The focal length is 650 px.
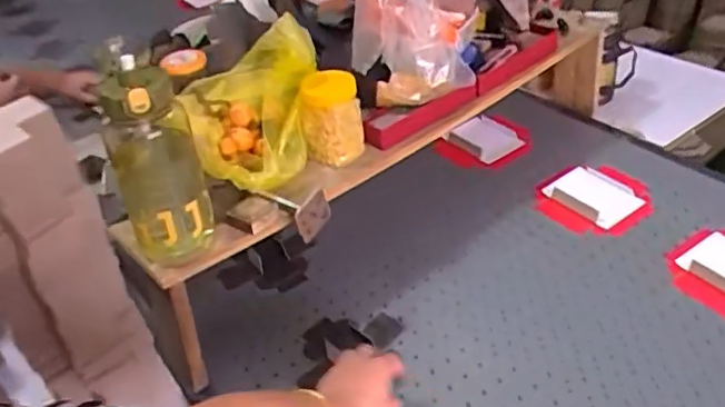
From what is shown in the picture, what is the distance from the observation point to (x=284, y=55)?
2.940 ft

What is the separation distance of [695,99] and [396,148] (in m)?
0.66

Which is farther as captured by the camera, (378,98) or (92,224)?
(378,98)

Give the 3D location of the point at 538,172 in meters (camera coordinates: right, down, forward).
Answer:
(0.303, -0.053, 1.118)

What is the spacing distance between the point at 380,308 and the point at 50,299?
431 millimetres

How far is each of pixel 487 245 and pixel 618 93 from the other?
1.697 feet

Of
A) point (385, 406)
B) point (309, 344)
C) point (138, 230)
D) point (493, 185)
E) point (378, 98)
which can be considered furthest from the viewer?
point (493, 185)

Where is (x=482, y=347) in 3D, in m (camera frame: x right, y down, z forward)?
(0.152, 0.183, 0.827)

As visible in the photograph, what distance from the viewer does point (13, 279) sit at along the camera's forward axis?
0.61 metres

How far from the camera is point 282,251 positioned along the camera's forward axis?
105.3cm

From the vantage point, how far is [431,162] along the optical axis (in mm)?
1131

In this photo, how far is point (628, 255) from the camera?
3.041 ft

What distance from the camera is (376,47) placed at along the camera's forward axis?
3.254 ft

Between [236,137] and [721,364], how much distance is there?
68.2 cm

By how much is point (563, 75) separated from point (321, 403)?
895mm

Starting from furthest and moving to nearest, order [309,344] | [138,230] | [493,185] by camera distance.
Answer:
[493,185] → [309,344] → [138,230]

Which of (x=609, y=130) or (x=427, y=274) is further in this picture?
(x=609, y=130)

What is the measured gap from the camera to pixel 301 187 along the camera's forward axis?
0.86 m

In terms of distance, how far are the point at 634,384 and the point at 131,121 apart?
24.88 inches

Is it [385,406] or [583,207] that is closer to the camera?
[385,406]

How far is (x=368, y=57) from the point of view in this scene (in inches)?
40.28

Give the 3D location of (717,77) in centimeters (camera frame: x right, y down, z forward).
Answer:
(66.3, -23.5, 121.3)

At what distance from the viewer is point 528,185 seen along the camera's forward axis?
1096 millimetres
